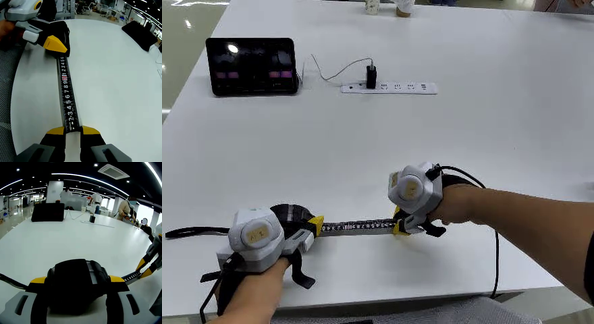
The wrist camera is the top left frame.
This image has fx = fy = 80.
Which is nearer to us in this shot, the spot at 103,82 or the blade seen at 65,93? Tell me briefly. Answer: Pretty sure it's the blade seen at 65,93.
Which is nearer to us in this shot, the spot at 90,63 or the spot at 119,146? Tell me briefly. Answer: Pretty sure it's the spot at 119,146.
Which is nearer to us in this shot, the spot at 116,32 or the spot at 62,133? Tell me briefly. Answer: Pretty sure it's the spot at 62,133.
